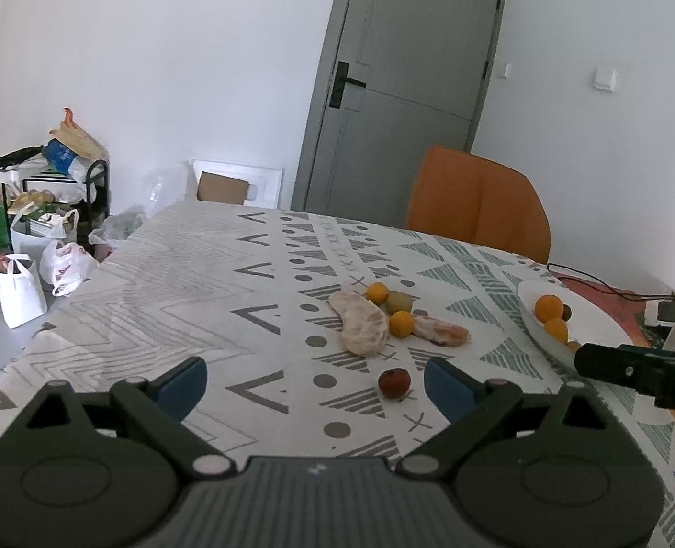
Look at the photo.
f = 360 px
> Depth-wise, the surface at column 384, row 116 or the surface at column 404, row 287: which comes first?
surface at column 404, row 287
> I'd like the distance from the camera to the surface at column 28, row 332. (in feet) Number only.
3.3
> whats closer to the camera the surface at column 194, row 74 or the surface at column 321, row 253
surface at column 321, row 253
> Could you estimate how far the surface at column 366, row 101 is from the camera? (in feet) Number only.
5.2
